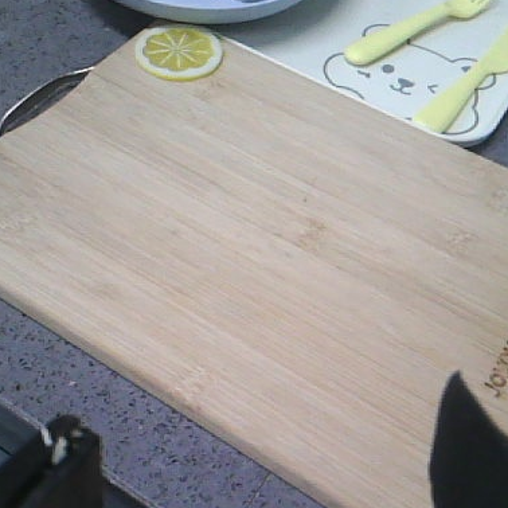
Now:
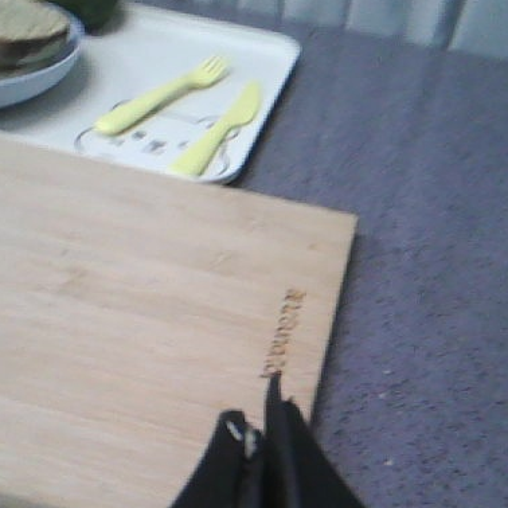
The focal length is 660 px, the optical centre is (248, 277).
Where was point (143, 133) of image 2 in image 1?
[391, 68]
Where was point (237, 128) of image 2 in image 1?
[493, 76]
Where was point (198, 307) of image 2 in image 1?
[431, 290]
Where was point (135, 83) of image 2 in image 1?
[391, 3]
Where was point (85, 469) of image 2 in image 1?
[309, 435]
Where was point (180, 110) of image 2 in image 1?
[435, 44]
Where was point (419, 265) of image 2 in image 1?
out of view
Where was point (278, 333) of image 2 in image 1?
out of view
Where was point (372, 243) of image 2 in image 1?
out of view
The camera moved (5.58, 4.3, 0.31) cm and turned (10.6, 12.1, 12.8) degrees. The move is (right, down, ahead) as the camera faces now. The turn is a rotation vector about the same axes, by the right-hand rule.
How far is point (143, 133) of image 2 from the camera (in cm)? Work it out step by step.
Match in image 1: (391, 68)
Lens distortion: small
Corrected for the turn = (391, 68) rotated by (-10.6, -12.1, -12.8) degrees = (214, 188)
Parallax in x = 214 - 143 = 71 px
Pixels from centre = 214 - 248 = -34 px
Depth = (focal length * move right - pixels from centre * move ahead) / parallax = (660 * 5.58 - (-34) * 0.31) / 71 = (3682.8 - (-10.54)) / 71 = 3693.34 / 71 = 52.0 cm
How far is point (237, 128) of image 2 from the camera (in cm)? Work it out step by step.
Match in image 1: (493, 76)
Lens distortion: small
Corrected for the turn = (493, 76) rotated by (-10.6, -12.1, -12.8) degrees = (305, 180)
Parallax in x = 305 - 237 = 68 px
Pixels from centre = 305 - 248 = 57 px
Depth = (focal length * move right - pixels from centre * move ahead) / parallax = (660 * 5.58 - 57 * 0.31) / 68 = (3682.8 - 17.67) / 68 = 3665.13 / 68 = 53.9 cm
